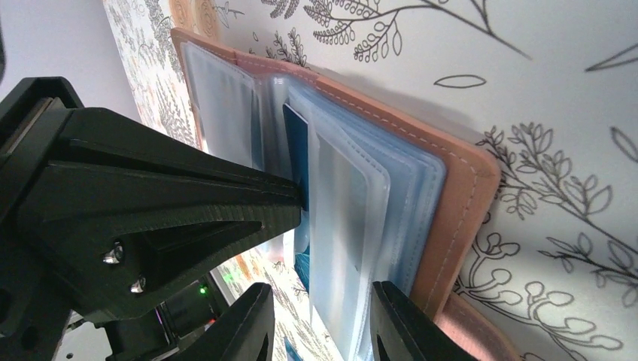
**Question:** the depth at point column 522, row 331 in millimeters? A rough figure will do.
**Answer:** around 71 mm

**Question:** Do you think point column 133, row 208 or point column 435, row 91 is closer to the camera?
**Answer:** point column 435, row 91

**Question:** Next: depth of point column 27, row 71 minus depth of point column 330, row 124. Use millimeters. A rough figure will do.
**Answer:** around 367 mm

